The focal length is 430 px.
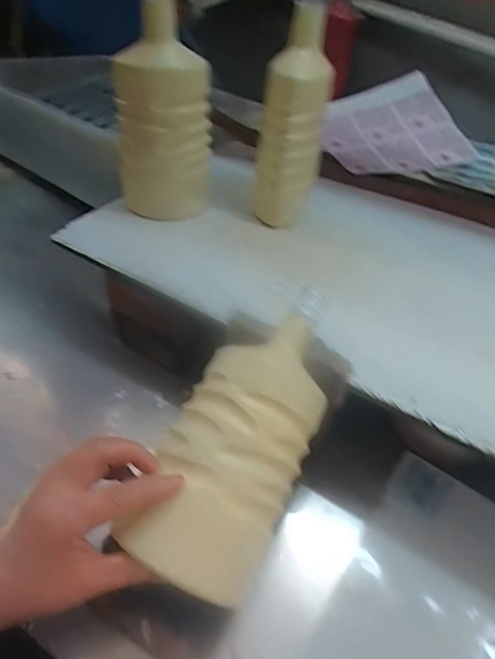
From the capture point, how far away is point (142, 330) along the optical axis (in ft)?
1.647

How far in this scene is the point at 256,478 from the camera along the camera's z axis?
1.010ft

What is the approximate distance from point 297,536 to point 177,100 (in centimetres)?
46.3

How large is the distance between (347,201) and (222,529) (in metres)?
0.453

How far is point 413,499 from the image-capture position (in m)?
0.430

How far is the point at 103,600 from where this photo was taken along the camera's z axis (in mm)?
354

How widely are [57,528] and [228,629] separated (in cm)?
19.3

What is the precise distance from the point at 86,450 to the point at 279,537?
0.698ft

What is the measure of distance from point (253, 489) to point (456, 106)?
0.783 m

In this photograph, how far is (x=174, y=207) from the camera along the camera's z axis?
592 mm

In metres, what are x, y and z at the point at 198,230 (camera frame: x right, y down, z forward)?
(-0.063, -0.126, 0.556)

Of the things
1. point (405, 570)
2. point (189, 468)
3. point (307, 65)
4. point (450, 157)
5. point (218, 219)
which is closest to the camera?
point (189, 468)

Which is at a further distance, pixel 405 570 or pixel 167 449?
pixel 405 570

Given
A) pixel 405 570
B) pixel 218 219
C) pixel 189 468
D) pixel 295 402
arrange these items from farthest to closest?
pixel 218 219 → pixel 405 570 → pixel 295 402 → pixel 189 468

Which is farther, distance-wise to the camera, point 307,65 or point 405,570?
point 307,65

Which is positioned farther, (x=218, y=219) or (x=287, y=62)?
(x=218, y=219)

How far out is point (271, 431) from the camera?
12.64 inches

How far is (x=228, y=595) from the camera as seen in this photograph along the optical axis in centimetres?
29.5

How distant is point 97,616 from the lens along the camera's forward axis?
0.347m

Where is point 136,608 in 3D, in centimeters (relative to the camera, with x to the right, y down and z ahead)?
(-9.5, 23.9, 35.6)

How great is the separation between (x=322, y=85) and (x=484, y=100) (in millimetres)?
458

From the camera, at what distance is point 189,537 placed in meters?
0.291

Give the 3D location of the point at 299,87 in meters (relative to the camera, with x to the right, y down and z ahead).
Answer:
(0.054, -0.253, 0.465)
